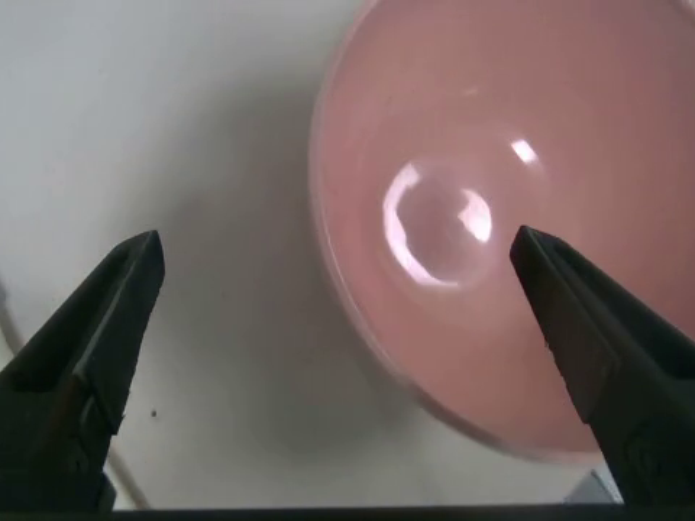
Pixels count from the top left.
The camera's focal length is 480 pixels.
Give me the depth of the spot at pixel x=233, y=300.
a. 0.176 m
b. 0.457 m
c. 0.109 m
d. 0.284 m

a. 0.176 m

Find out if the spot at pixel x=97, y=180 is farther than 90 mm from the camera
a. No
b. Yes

b. Yes

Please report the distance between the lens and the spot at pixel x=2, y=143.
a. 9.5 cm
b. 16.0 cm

b. 16.0 cm

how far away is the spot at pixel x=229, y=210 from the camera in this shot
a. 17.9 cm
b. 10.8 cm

a. 17.9 cm

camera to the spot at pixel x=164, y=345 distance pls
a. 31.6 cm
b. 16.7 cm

b. 16.7 cm

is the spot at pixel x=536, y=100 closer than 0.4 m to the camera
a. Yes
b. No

a. Yes

